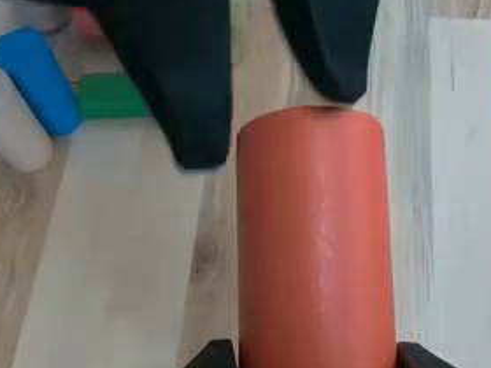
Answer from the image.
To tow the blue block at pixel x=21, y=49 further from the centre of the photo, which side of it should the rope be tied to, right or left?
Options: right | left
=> left
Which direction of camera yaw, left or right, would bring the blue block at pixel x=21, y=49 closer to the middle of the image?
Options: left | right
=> left
